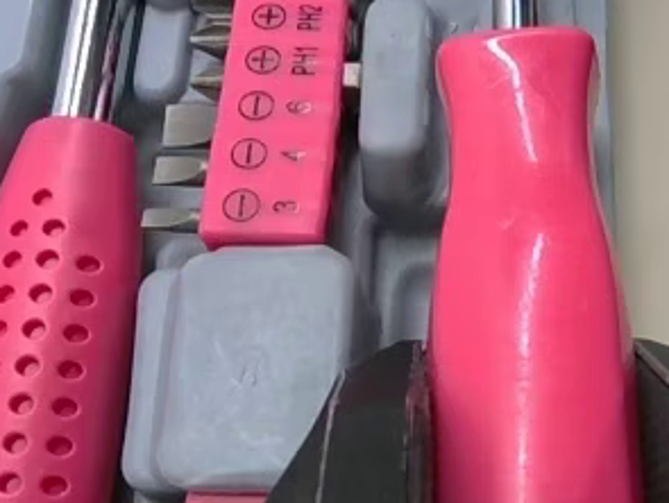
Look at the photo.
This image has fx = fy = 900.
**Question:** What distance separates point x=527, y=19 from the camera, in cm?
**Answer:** 12.0 cm

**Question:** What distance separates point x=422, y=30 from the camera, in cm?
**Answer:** 11.9 cm

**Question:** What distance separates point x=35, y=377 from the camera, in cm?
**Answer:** 10.4 cm

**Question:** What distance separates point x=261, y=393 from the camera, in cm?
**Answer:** 9.6 cm

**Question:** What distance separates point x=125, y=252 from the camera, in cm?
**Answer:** 11.5 cm

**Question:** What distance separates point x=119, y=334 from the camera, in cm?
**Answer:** 11.1 cm

